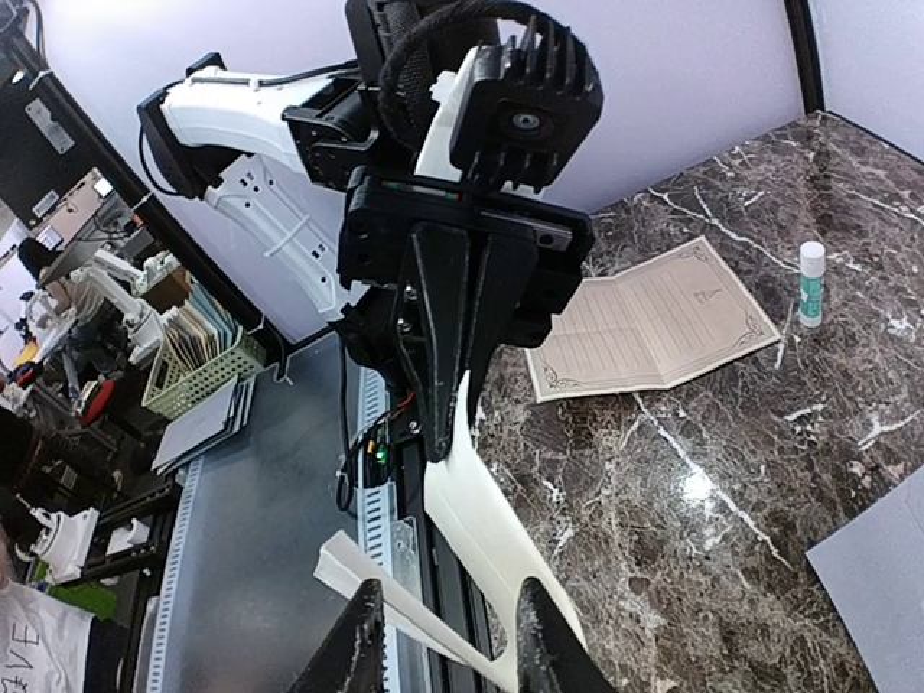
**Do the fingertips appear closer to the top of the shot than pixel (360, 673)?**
Yep.

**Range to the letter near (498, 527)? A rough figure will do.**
Approximately 0.15 m.

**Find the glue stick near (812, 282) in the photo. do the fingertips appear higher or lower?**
In the photo, the fingertips appear lower than the glue stick near (812, 282).

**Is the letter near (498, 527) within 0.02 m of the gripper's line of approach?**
nope

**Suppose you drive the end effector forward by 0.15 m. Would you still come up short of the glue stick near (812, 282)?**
yep

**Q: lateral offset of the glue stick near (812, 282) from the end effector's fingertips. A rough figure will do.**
Approximately 0.32 m right.

